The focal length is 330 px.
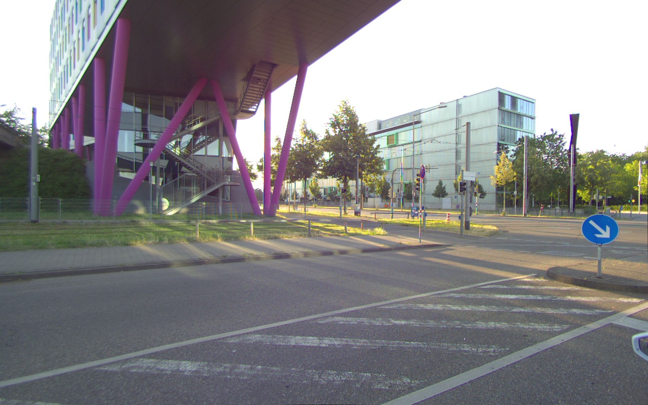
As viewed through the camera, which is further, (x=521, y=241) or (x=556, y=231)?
(x=556, y=231)

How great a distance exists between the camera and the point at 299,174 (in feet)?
158

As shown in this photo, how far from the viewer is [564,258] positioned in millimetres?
9851

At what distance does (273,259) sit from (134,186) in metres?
22.8

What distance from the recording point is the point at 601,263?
26.6 feet

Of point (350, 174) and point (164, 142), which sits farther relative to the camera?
point (350, 174)

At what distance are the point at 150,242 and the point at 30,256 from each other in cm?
328

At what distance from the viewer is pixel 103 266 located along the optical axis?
25.2 ft

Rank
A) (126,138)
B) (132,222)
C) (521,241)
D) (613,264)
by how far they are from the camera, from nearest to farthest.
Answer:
(613,264) < (521,241) < (132,222) < (126,138)

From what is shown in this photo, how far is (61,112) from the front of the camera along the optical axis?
141ft

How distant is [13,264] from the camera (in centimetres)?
750

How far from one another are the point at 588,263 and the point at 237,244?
986 cm

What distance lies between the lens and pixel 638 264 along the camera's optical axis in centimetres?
797

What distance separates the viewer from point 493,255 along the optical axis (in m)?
10.6

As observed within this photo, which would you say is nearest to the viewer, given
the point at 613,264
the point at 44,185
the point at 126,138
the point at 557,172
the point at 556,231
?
the point at 613,264

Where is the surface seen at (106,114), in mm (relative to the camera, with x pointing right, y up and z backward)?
(-14555, 5739, -21963)

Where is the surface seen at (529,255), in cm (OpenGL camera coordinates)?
(645, -154, -1054)

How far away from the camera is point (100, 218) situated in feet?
66.8

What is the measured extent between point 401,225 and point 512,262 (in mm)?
13039

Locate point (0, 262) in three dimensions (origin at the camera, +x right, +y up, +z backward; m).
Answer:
(-7.44, -1.26, -7.58)

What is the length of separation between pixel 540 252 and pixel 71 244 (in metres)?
15.0

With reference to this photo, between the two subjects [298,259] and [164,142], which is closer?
[298,259]

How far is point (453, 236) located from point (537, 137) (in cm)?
6470
